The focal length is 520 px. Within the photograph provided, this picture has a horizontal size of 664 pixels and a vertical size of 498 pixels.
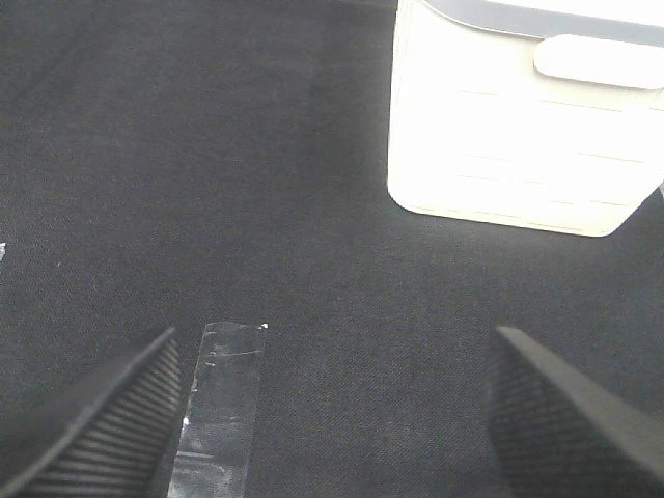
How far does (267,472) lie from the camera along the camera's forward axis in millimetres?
329

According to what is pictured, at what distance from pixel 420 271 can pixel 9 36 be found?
0.52 m

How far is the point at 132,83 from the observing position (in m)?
0.55

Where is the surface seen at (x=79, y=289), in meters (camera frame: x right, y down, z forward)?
(-0.191, 0.044, 0.395)

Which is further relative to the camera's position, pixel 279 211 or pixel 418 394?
pixel 279 211

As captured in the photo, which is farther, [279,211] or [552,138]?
[279,211]

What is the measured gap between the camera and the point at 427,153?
0.40m

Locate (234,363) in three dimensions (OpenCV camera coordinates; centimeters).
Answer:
(-6.9, 9.5, 37.1)

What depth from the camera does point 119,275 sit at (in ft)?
1.33

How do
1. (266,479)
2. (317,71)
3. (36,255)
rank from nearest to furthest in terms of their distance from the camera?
1. (266,479)
2. (36,255)
3. (317,71)

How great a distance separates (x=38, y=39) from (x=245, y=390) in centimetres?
47.2

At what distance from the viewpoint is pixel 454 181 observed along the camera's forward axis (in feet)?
1.38

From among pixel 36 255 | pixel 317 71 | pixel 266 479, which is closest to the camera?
pixel 266 479

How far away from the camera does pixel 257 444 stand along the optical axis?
0.34 meters

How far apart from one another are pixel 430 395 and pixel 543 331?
0.366 feet

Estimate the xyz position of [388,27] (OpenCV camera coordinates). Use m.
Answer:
(0.072, -0.261, 0.669)

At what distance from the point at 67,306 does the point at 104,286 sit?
0.091 feet

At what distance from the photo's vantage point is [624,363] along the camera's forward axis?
1.318ft

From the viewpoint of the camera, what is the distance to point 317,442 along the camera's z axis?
34.4cm

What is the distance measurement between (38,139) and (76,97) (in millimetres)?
67

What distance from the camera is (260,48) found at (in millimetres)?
615

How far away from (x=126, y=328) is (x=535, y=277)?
1.086 ft

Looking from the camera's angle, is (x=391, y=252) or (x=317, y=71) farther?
(x=317, y=71)
